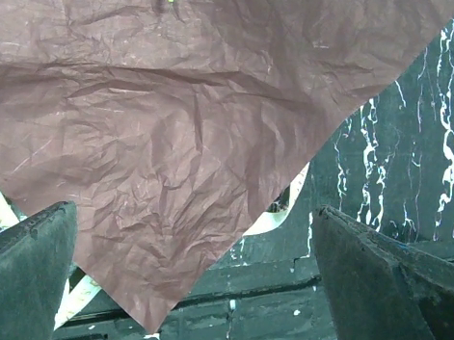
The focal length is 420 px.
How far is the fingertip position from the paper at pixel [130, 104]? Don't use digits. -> nineteen centimetres
